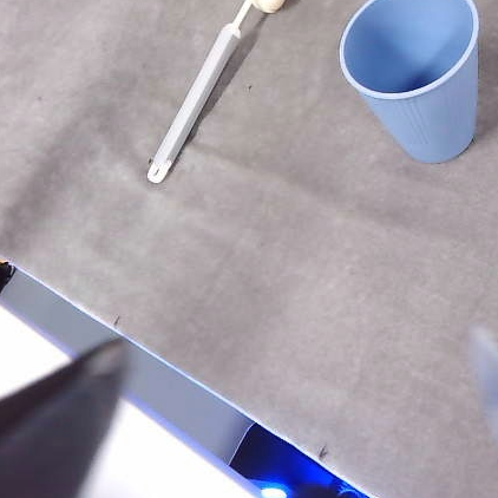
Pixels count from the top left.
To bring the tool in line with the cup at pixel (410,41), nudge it right.
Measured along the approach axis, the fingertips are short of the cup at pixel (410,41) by 28.0 centimeters.
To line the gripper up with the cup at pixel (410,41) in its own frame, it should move 7.1 centimeters right and 7.1 centimeters up.
